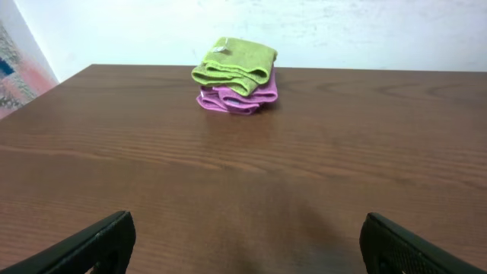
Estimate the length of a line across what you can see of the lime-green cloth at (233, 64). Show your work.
True span ≈ 11.5 cm
Endpoints: (204, 57), (270, 74)
Apparent span = √((270 − 204)² + (74 − 57)²) = 68 px
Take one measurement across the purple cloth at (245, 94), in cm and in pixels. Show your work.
True span ≈ 13.6 cm
Endpoints: (202, 106), (276, 87)
Apparent span = √((276 − 202)² + (106 − 87)²) = 76 px
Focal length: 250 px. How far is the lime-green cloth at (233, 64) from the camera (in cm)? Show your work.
Depth = focal length × true span ÷ apparent span = 250 × 11.5 ÷ 68 = 42.3 cm
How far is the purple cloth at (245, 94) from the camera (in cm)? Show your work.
Depth = focal length × true span ÷ apparent span = 250 × 13.6 ÷ 76 = 44.7 cm
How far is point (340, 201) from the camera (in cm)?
28.5
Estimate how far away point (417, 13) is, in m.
0.504
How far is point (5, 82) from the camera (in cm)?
66.0
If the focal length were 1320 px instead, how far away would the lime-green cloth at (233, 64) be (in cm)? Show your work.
Depth = focal length × true span ÷ apparent span = 1320 × 11.5 ÷ 68 = 223.2 cm
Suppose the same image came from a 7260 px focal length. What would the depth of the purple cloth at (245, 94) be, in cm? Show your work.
Depth = focal length × true span ÷ apparent span = 7260 × 13.6 ÷ 76 = 1299.2 cm
